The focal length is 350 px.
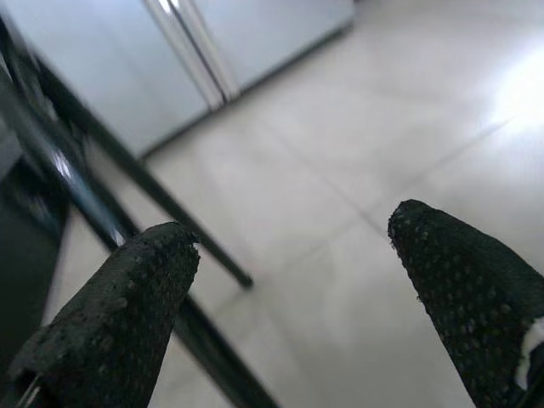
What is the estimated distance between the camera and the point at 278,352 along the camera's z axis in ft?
1.50

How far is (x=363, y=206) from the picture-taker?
58.3cm

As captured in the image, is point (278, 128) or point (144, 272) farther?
point (278, 128)

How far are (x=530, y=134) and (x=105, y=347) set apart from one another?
0.66 metres

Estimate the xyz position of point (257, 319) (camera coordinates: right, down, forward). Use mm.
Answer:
(-26, 173, 506)

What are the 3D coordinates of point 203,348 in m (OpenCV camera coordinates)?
(-0.035, 0.072, 0.168)

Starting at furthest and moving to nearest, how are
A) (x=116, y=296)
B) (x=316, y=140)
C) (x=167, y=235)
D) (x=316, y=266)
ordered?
(x=316, y=140) → (x=316, y=266) → (x=167, y=235) → (x=116, y=296)

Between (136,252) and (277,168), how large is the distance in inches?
27.04

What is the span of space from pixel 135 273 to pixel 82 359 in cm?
1.9

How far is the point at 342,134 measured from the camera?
74.6cm

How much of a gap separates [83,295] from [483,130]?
67.0cm

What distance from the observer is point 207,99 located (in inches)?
39.76

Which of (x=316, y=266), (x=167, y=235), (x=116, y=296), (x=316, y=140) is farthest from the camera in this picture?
(x=316, y=140)

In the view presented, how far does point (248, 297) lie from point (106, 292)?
493 mm

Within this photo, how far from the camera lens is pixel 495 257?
6.9cm

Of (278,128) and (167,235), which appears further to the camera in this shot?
(278,128)

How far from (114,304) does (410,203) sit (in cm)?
8.0

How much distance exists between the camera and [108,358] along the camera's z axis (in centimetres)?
5.9

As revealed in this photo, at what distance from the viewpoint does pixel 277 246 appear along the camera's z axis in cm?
59.4

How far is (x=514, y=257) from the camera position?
69 millimetres

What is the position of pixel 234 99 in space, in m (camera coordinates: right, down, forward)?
(-0.127, -0.315, 1.070)

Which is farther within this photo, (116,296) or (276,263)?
(276,263)

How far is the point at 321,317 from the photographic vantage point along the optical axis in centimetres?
47.0
